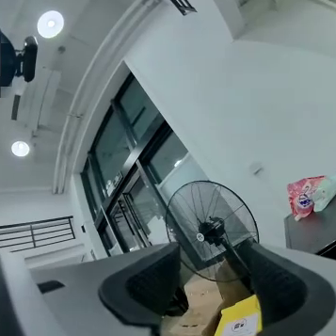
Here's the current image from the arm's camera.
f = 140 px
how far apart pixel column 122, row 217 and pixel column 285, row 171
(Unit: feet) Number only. 9.5
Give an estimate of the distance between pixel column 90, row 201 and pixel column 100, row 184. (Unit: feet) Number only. 2.6
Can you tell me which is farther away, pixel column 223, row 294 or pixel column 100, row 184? pixel column 100, row 184
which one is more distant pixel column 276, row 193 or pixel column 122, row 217 pixel column 122, row 217
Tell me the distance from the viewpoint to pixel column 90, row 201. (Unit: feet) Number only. 12.9
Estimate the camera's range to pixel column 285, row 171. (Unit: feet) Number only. 2.8
